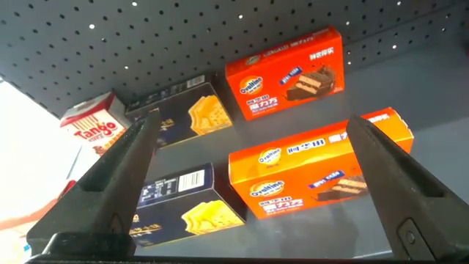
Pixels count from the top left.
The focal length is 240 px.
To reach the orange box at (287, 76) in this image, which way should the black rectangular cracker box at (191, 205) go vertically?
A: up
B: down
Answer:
A
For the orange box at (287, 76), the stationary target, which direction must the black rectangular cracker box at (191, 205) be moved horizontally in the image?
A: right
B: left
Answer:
A
